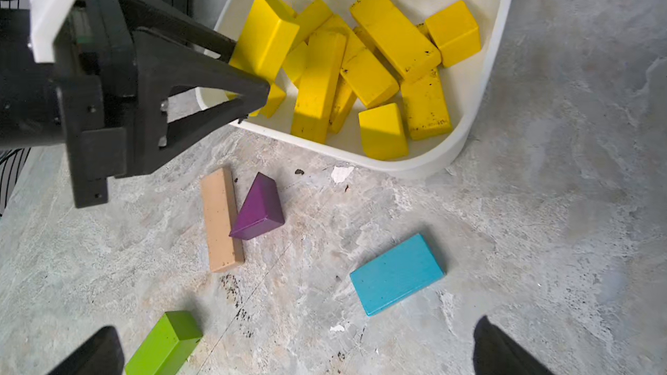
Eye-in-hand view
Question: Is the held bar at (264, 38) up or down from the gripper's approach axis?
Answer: up

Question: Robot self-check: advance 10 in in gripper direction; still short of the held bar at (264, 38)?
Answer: no

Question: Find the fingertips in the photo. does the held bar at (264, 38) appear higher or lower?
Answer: higher

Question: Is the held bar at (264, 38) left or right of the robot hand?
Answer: left

